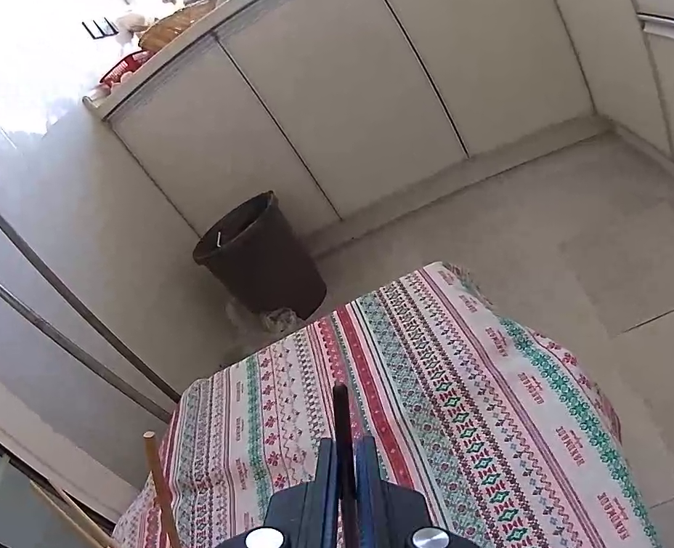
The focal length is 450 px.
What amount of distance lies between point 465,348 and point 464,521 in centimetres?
17.8

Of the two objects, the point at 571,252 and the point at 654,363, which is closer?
the point at 654,363

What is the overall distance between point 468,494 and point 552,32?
1.115 m

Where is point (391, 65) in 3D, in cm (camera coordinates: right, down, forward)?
(13.0, -53.0, 103.7)

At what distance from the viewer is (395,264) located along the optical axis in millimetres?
1153

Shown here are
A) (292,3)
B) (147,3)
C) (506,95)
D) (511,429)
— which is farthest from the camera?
(147,3)

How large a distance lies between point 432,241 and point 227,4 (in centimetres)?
80.9

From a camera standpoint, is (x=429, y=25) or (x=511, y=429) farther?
(x=429, y=25)

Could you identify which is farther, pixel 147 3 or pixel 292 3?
pixel 147 3

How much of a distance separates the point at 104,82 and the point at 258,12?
1.760 ft

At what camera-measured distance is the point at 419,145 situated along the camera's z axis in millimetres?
1159

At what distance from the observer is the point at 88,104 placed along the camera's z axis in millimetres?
1076

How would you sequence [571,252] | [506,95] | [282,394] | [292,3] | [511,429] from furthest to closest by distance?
[506,95] → [292,3] → [571,252] → [282,394] → [511,429]

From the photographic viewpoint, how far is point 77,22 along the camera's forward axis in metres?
1.152

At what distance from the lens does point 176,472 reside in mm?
526

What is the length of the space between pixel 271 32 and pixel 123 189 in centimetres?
56.0

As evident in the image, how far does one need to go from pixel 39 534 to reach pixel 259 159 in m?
1.022

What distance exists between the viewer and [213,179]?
1.229 m

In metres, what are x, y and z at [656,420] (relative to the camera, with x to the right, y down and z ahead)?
(0.448, 0.186, 0.483)

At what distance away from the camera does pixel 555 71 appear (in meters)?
1.000

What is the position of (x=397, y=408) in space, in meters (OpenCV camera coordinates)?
(0.057, 0.126, 0.407)

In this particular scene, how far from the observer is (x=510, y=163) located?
1171 millimetres

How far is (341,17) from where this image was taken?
973mm
